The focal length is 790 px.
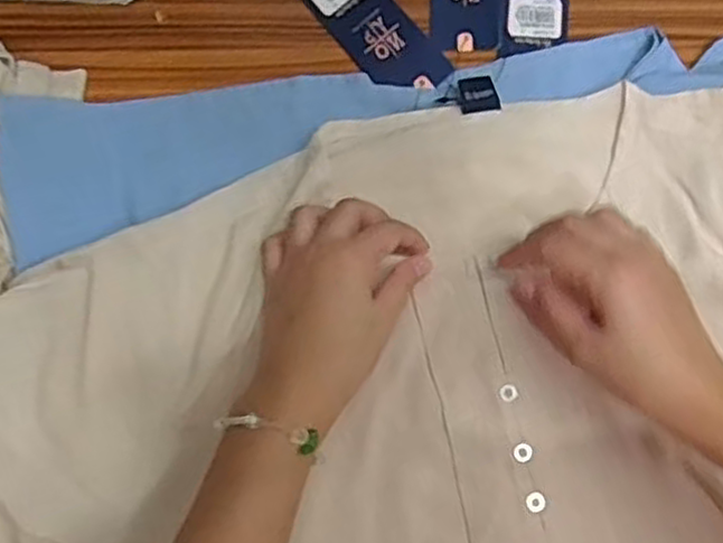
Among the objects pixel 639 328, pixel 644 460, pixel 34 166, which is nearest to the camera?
pixel 639 328

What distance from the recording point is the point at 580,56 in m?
0.51

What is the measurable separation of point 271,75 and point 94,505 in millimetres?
283

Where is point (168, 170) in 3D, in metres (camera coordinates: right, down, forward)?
(-0.121, -0.064, 0.520)

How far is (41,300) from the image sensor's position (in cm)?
45.2

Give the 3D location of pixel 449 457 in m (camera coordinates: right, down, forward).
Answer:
(0.052, 0.109, 0.460)

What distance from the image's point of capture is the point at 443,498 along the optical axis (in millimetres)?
456

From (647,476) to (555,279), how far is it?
0.480 feet

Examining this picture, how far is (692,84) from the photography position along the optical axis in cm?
48.2

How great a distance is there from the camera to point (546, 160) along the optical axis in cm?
48.5

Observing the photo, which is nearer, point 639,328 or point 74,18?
point 639,328

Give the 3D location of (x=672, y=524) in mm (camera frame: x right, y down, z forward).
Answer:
(181, 148, 443)

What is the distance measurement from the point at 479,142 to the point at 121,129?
0.739ft

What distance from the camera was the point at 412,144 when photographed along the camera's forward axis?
0.49m

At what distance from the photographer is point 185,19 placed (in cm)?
53.9

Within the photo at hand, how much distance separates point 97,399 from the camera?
1.536 feet

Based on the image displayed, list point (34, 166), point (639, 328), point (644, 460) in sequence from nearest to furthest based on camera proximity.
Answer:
point (639, 328)
point (644, 460)
point (34, 166)

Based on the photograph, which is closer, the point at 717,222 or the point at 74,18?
the point at 717,222

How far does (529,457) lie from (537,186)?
0.17m

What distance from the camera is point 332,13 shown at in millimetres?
532

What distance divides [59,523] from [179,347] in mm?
113

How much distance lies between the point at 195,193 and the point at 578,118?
247 mm
